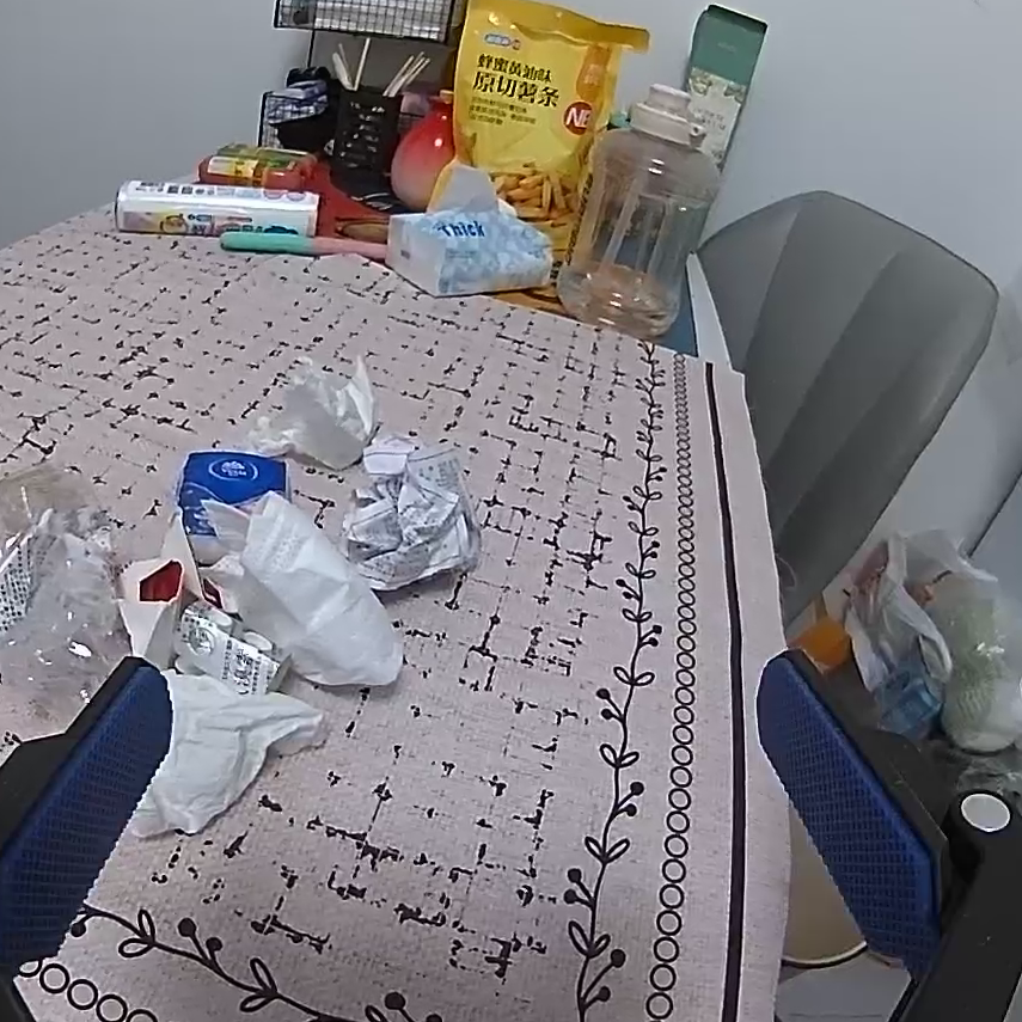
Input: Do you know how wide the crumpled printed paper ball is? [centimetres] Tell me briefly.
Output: Close to 5.9 cm.
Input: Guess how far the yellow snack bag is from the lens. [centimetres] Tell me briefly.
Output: Estimated at 74.1 cm.
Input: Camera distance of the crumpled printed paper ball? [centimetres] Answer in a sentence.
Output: It's about 32.5 cm away.
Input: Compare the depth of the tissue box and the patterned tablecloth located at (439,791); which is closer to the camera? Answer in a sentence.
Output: The closer one is the patterned tablecloth.
